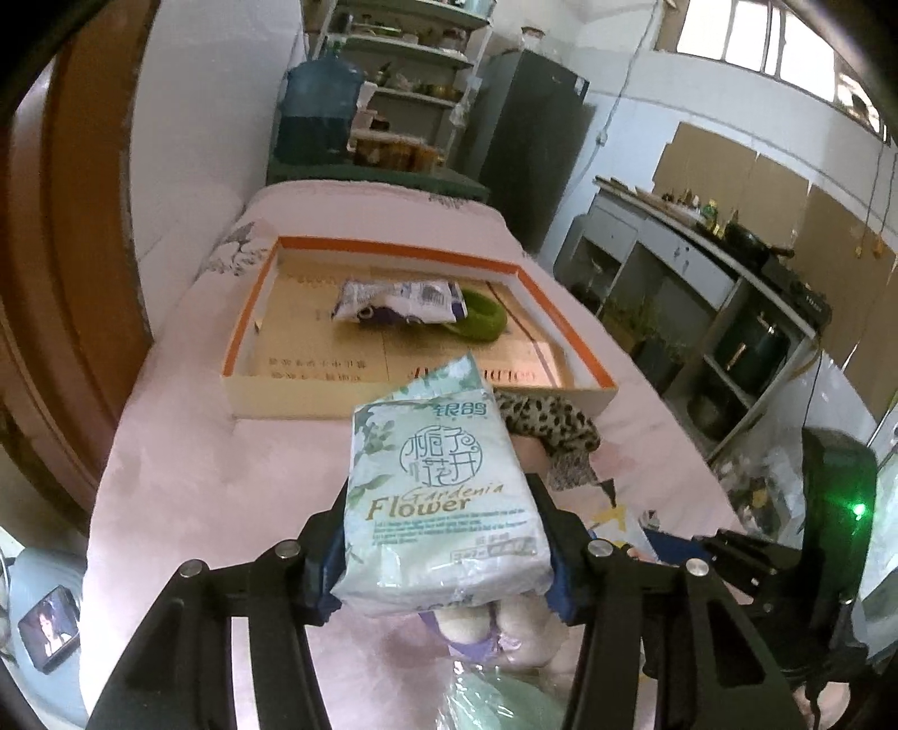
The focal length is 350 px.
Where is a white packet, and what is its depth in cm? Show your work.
Pixel: (399, 301)
Edges: (337, 301), (464, 301)
Size in the image = 464 - 337 = 127 px
Physical size ≈ 10.3 cm
Distance from the camera = focal length * physical size / size in the image = 350 * 10.3 / 127 = 28.4 cm
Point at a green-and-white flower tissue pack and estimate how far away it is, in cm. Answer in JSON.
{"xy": [438, 444], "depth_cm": 10.6}
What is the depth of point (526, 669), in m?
0.12
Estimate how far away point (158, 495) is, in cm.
13.6
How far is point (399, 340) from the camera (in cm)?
28.0
